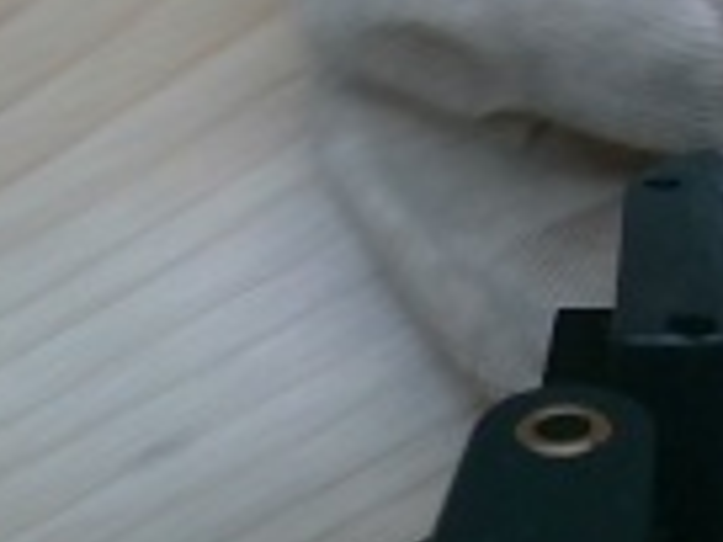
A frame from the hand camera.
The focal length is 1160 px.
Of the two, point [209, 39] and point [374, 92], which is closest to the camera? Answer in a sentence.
That would be point [374, 92].
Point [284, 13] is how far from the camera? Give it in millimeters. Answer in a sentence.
It's 136 mm away.
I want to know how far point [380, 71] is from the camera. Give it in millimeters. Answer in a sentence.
The camera is 109 mm from point [380, 71].
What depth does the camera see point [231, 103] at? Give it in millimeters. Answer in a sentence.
It's roughly 133 mm from the lens.
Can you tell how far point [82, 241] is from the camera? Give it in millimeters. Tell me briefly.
Around 131 mm.
